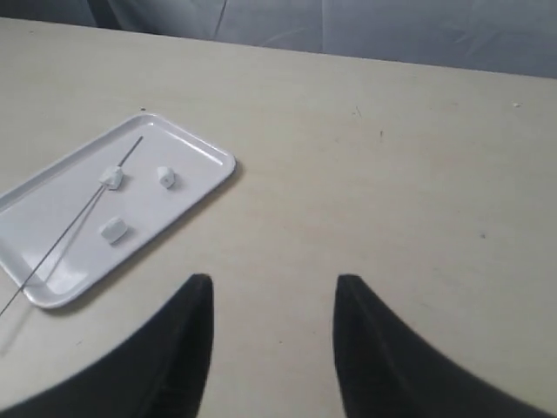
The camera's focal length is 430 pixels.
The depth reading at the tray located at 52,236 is 0.48m.
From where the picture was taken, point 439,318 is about 0.38m away.
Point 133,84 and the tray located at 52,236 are 0.31m apart.
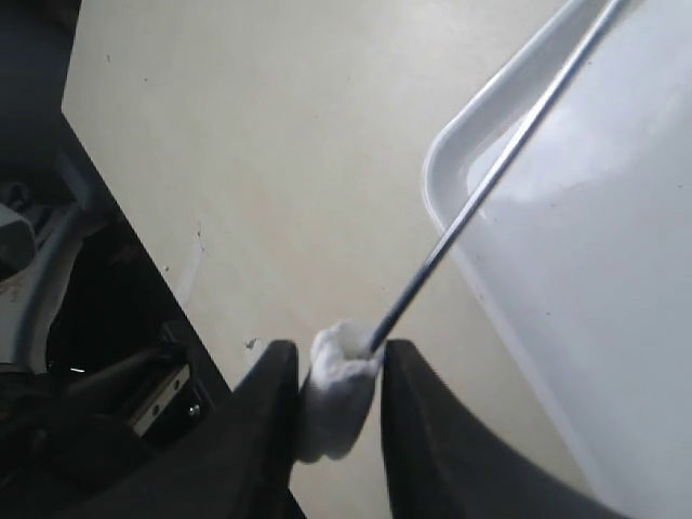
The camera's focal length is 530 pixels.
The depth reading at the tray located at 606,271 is 0.21m.
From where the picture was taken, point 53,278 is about 1.06m away.
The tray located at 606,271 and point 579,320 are 0.02m apart.
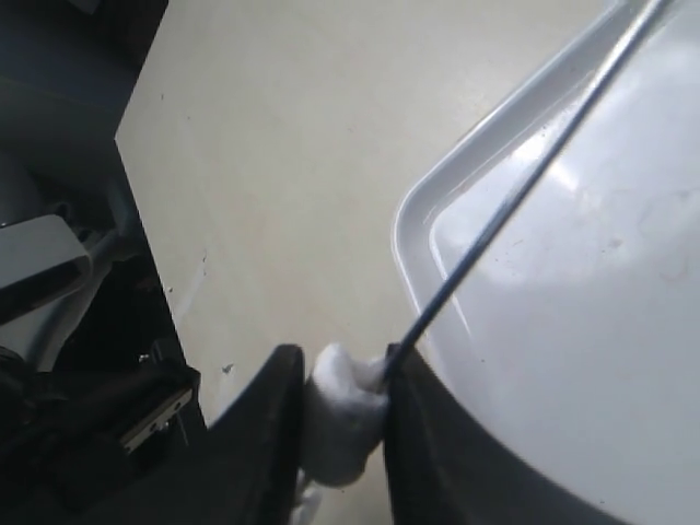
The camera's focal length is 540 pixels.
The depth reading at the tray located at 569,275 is 0.21m.
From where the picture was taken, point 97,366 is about 1.06m away.
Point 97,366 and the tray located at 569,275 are 1.05m apart.
